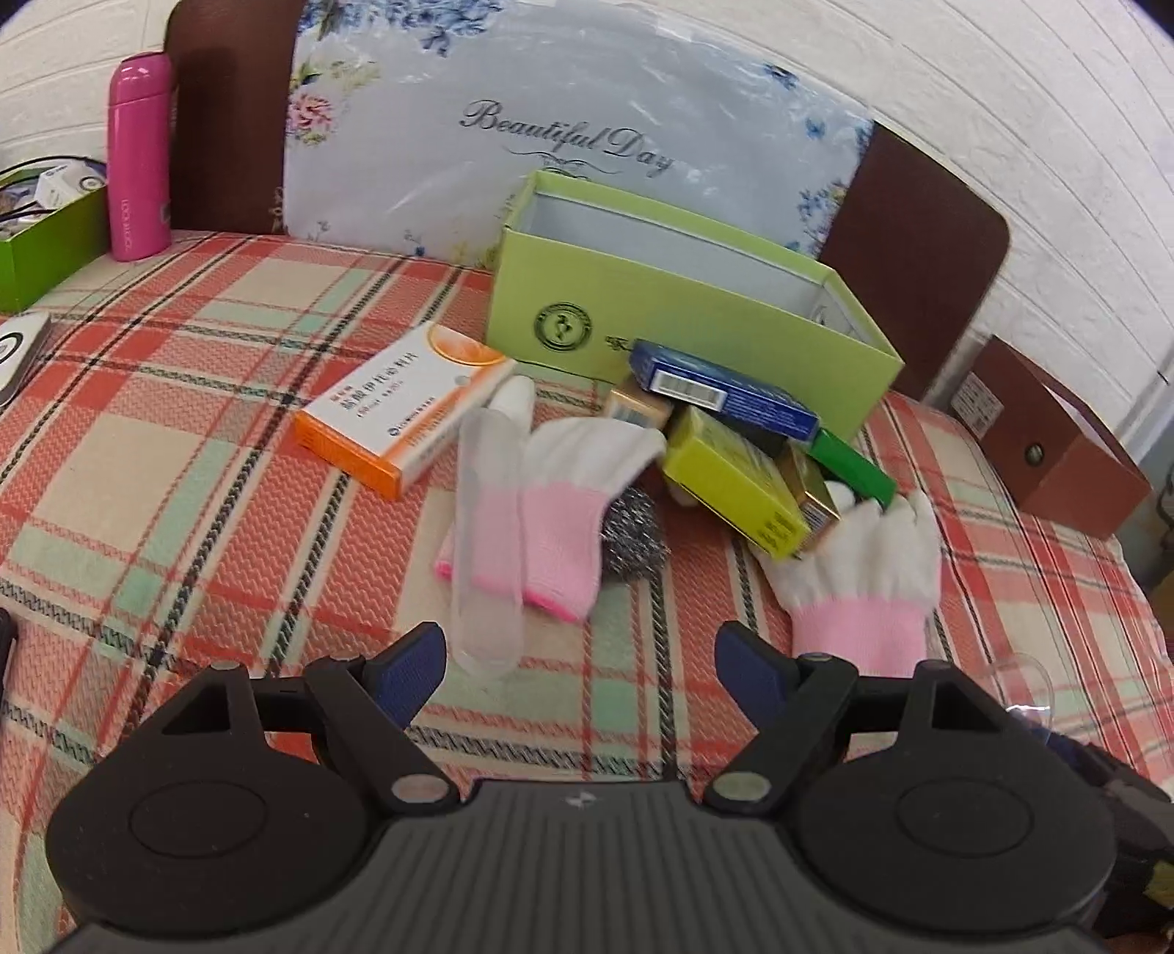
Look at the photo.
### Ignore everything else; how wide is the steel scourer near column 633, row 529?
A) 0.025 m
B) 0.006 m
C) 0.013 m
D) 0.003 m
A

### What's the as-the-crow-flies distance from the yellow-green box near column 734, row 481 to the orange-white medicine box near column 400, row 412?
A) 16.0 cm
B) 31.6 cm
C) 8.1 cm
A

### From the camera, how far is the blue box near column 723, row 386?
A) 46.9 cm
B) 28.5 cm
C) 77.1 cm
B

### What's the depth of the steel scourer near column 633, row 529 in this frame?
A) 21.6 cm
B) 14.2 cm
A

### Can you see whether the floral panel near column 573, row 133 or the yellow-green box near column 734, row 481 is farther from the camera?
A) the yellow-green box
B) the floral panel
B

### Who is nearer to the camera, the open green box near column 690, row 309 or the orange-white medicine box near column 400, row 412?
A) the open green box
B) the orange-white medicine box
B

